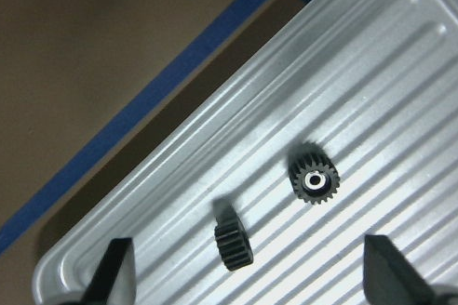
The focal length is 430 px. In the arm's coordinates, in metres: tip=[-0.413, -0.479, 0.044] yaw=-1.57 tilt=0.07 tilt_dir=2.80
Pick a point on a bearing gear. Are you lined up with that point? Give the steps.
Bearing gear: pixel (313, 174)
Going straight down, the gripper lands at: (241, 196)
Error right in the picture ≈ 0.033 m
Error up in the picture ≈ 0.015 m
Picture right, in the arm's axes = (cos(yaw), sin(yaw)) = (cos(-1.57), sin(-1.57)) = (0.001, -1.000)
Picture up, in the arm's axes = (-sin(yaw), cos(yaw)) = (1.000, 0.001)
Move = error right × picture right + error up × picture up = 0.033 × (0.001, -1.000) + 0.015 × (1.000, 0.001) = (0.015, -0.033) m
New position = tip + move = (-0.413, -0.479) + (0.015, -0.033) = (-0.398, -0.512) m
Distance to move = √(0.015² + (-0.033)²) = 0.036 m
Lined up (within 0.02 m)? 0.036 ≥ 0.02, so no
